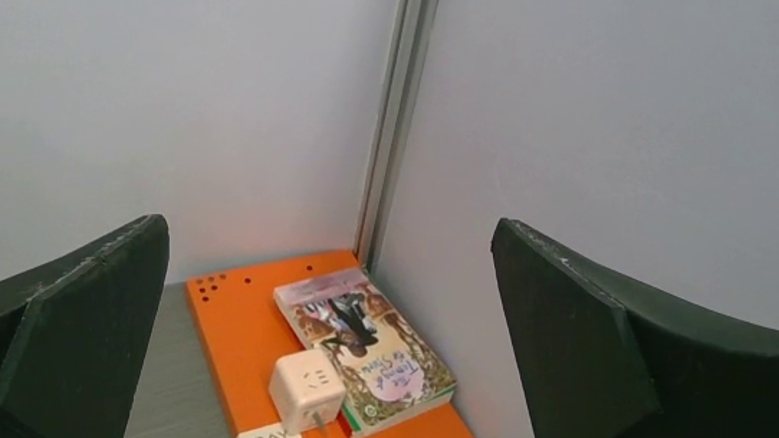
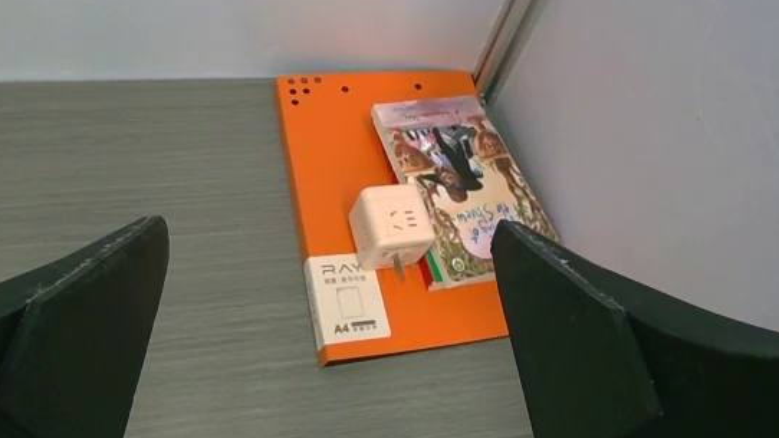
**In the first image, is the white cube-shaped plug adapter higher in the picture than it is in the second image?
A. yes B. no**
B

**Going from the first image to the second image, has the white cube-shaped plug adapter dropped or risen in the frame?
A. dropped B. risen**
B

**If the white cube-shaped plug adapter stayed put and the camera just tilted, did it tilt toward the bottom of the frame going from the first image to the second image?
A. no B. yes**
B

